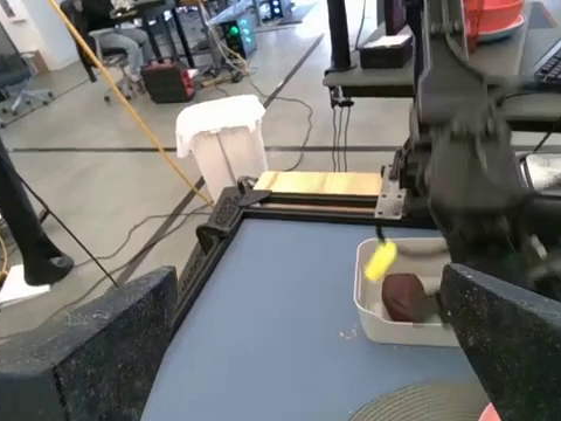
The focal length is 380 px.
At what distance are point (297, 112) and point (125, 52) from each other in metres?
2.332

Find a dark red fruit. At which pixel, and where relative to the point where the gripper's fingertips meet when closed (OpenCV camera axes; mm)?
(404, 297), offset (160, 100, 408)

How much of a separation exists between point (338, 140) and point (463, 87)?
2390 mm

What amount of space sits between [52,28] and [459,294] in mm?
6795

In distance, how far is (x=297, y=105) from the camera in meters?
3.321

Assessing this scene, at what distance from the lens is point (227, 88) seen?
13.161ft

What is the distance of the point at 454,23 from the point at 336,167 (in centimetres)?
207.5

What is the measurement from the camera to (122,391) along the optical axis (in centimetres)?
7.4

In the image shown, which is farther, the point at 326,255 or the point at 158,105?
the point at 158,105

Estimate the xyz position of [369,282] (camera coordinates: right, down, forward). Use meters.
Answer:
(0.143, 0.115, 0.602)

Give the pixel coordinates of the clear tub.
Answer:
(376, 322)

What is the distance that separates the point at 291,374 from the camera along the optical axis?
1.725 ft

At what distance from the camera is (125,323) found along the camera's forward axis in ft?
0.244

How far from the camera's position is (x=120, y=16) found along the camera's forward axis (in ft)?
12.277

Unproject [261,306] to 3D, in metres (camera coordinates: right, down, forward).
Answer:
(-0.032, 0.161, 0.630)

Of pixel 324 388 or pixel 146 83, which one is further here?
pixel 146 83

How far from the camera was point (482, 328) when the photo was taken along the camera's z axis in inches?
3.57

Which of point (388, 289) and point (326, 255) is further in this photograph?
point (326, 255)

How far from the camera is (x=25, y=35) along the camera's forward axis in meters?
5.346
